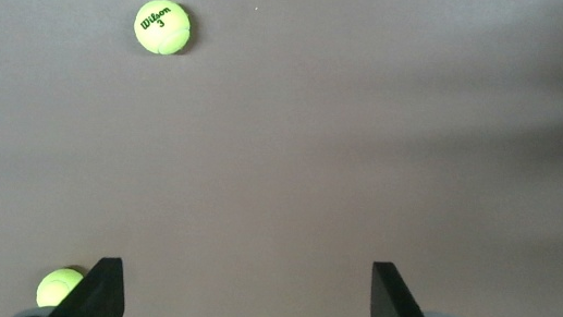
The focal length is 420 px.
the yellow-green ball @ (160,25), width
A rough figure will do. 7 cm.
